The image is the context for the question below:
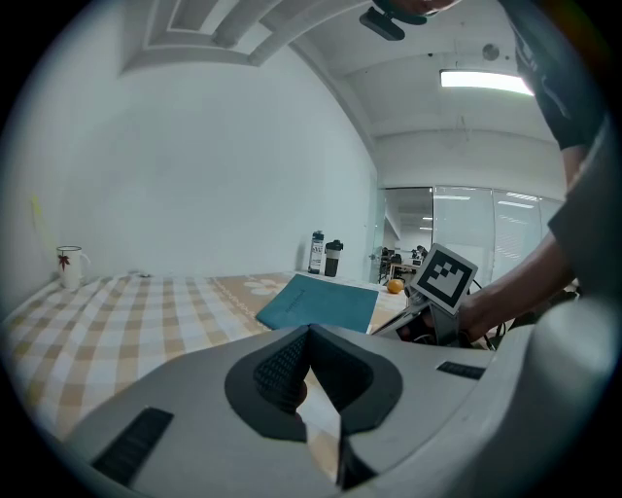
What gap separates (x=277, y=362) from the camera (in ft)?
0.215

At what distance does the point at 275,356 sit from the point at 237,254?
60.1cm

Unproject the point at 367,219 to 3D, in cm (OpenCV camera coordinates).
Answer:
(80.2, -42.0, 198.4)

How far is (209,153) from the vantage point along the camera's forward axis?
43.2 cm

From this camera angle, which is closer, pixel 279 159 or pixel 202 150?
pixel 202 150

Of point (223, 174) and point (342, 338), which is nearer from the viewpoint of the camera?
point (342, 338)

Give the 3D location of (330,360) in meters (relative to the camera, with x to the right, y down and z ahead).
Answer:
(0.012, 0.068, 0.076)

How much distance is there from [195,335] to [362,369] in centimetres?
26.7

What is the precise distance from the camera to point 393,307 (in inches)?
16.71

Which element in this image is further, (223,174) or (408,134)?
(408,134)

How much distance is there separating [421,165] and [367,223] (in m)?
1.672

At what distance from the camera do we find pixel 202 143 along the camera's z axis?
402 millimetres

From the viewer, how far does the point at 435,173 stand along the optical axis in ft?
6.464

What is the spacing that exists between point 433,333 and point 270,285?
0.500 meters

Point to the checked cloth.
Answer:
(117, 320)

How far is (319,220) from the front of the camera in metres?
1.040

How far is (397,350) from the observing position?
0.061m

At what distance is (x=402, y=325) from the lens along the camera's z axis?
15.5 cm

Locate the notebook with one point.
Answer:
(320,303)
